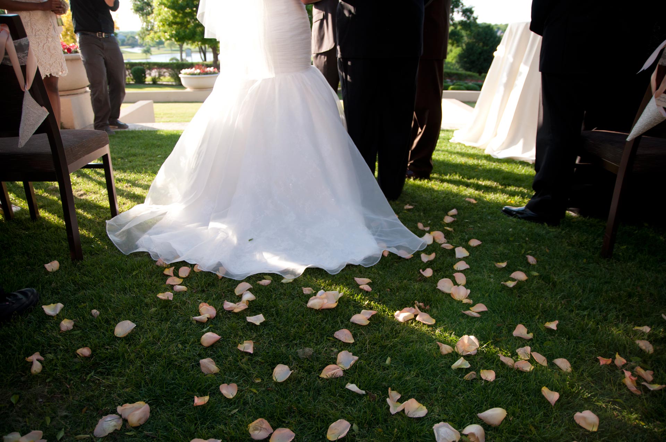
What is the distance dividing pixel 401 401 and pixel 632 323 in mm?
1195

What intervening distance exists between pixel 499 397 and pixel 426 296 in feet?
2.22

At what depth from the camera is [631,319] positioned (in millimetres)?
1963

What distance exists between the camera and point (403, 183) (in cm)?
348

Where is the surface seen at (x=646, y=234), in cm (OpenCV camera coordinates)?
(208, 9, 279)

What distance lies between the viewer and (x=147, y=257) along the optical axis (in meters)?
2.45

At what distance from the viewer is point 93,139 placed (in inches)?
101

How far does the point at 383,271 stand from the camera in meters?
2.35

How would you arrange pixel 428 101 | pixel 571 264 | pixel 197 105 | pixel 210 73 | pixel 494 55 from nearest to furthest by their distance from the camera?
pixel 571 264 → pixel 428 101 → pixel 494 55 → pixel 197 105 → pixel 210 73

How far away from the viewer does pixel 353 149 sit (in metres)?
2.87

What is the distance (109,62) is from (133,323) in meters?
5.31

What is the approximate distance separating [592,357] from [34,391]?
216 cm

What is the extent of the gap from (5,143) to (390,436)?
8.25 ft

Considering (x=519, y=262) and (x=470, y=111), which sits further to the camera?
(x=470, y=111)

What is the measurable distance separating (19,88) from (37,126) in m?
0.23

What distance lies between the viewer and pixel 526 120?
493 cm

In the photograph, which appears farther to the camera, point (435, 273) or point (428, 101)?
point (428, 101)

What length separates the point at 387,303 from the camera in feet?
6.79

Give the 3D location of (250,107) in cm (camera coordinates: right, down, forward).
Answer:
(-54, -74, 275)

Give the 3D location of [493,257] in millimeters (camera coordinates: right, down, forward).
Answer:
(969, 223, 2549)

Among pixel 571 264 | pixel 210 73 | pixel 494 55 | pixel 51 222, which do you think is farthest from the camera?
pixel 210 73

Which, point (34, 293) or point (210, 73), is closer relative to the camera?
point (34, 293)

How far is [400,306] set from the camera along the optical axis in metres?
2.04
